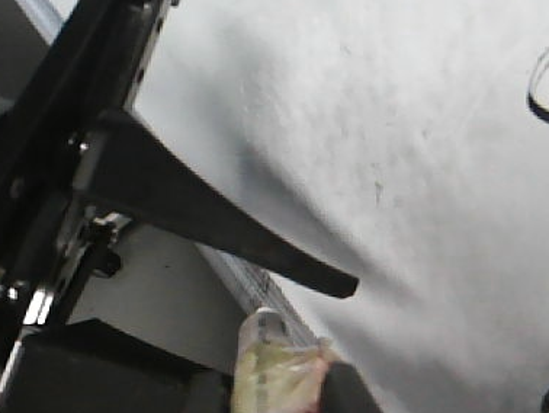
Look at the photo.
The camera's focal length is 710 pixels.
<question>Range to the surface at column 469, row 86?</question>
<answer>20.0 centimetres</answer>
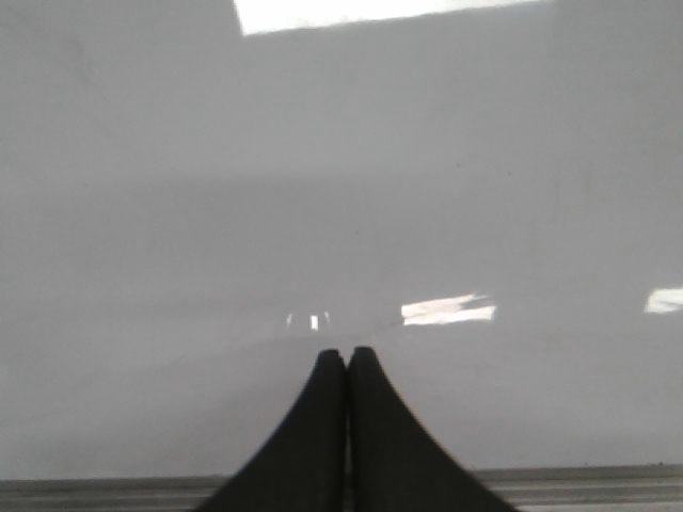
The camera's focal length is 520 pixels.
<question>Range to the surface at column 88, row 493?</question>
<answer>14.3 centimetres</answer>
